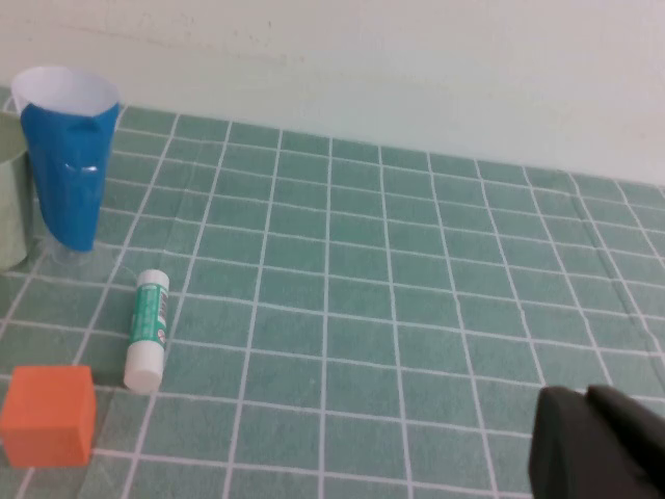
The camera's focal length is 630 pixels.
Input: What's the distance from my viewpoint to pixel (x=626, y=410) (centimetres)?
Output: Approximately 10.1 cm.
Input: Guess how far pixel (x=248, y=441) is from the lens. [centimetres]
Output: About 34.9 cm.
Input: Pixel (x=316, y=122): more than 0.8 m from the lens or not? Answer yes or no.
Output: no
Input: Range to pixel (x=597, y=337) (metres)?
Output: 0.466 m, roughly.
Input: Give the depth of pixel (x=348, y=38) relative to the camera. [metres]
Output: Roughly 0.573 m.
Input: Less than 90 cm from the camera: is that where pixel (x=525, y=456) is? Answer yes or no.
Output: yes
